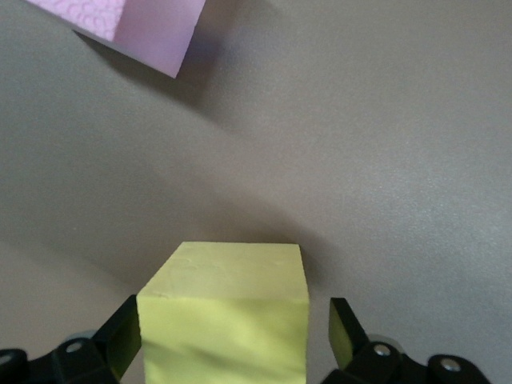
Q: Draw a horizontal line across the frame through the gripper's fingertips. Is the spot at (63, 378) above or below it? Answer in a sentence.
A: The spot at (63, 378) appears below the gripper's fingertips in the frame.
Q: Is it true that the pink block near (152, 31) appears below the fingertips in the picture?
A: No.
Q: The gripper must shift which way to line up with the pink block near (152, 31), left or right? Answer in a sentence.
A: With the gripper as reference, the pink block near (152, 31) sits to the left.
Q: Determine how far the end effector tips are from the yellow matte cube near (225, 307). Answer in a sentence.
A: The gap from the gripper tips to the yellow matte cube near (225, 307) is around 2.4 in.
